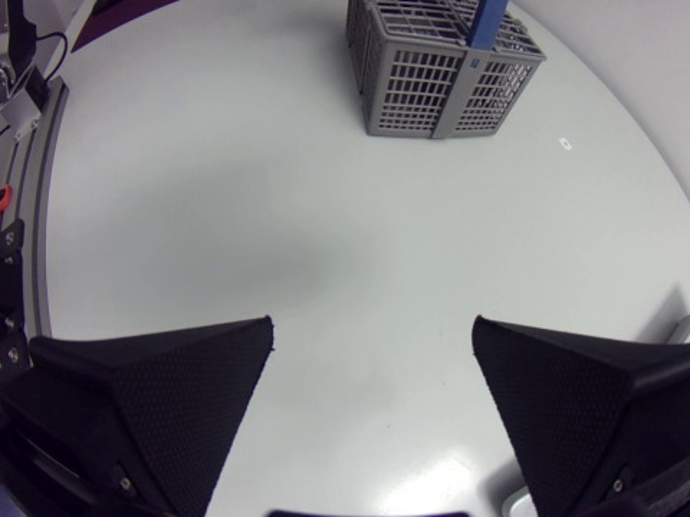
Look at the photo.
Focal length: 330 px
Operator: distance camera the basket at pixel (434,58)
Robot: Approximately 0.213 meters
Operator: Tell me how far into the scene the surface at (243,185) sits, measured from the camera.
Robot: Approximately 0.278 meters
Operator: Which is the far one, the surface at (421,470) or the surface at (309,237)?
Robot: The surface at (309,237)
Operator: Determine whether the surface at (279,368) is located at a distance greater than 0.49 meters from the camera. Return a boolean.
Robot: False
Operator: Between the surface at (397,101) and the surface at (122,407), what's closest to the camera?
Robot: The surface at (122,407)
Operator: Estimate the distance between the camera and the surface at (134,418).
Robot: Approximately 0.044 meters
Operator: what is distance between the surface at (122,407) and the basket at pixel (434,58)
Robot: Approximately 0.271 meters
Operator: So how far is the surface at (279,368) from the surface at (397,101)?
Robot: Approximately 0.237 meters
